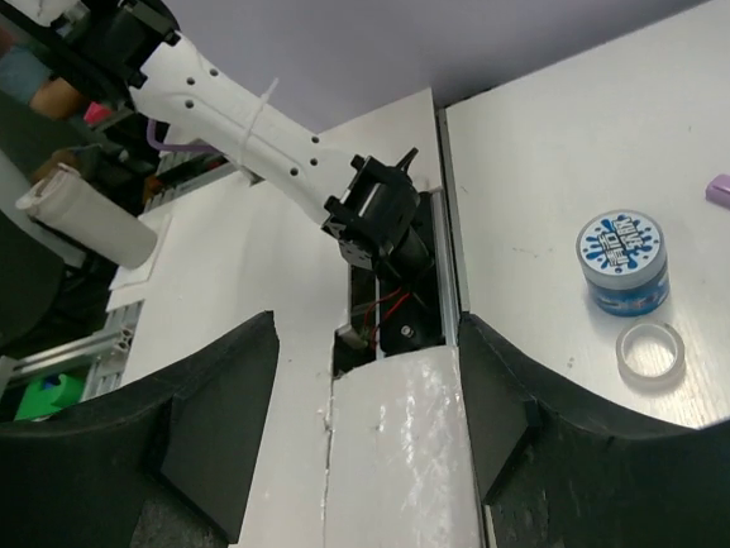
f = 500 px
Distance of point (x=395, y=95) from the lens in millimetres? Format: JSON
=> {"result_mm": 711}
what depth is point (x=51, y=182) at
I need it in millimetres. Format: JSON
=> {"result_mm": 730}
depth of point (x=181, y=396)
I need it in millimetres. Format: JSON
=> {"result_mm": 86}
